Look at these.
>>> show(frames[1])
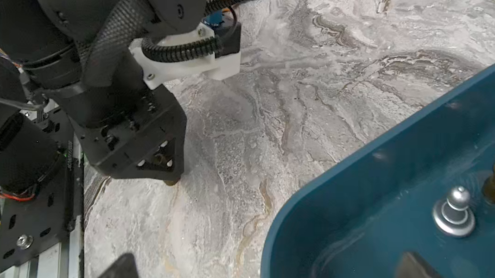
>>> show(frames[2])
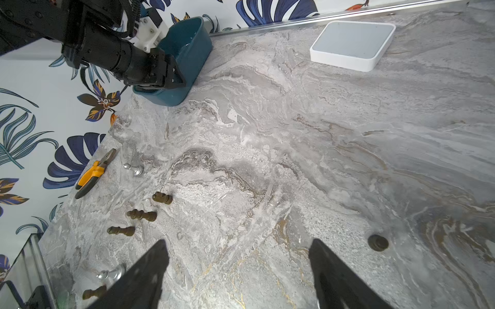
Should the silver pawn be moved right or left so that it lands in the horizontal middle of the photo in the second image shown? right
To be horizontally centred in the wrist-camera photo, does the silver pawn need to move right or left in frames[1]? left
